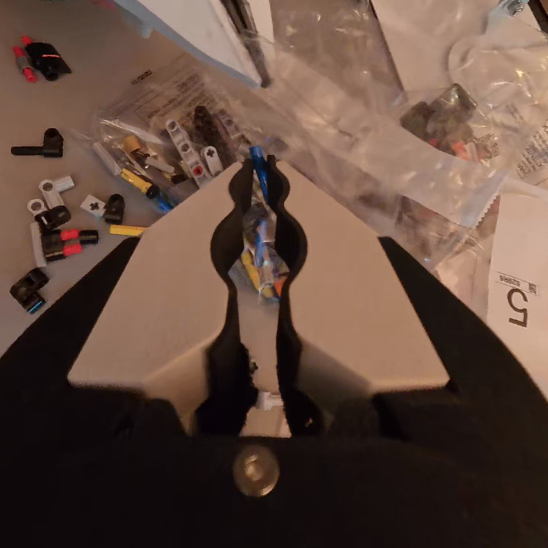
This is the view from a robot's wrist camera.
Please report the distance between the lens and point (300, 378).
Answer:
79 mm
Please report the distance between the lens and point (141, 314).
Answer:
77 mm
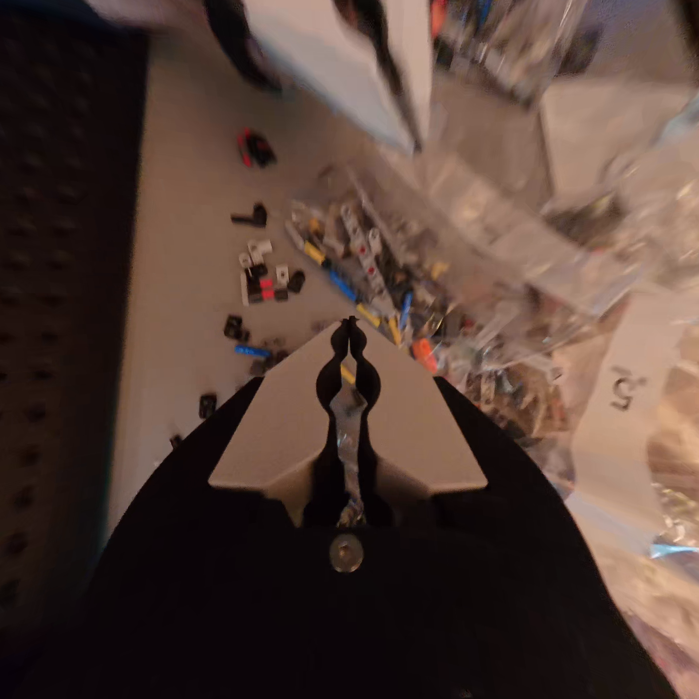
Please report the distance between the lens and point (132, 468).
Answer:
179 mm
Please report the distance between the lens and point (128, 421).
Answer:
184 mm
